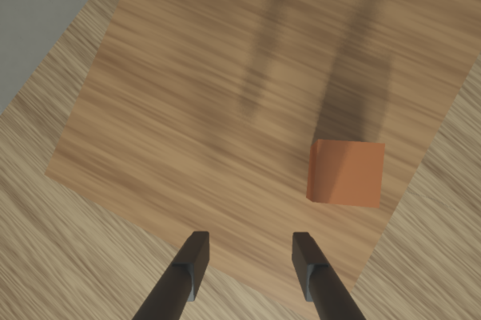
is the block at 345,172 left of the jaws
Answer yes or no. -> no
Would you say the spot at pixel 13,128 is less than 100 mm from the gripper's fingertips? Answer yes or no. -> no
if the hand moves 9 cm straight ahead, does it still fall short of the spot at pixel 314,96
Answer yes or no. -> no
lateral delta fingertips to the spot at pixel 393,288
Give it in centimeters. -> right: 10.4
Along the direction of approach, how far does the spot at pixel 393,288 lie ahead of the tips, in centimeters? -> 2.7
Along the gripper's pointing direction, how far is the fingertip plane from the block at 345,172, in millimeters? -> 10
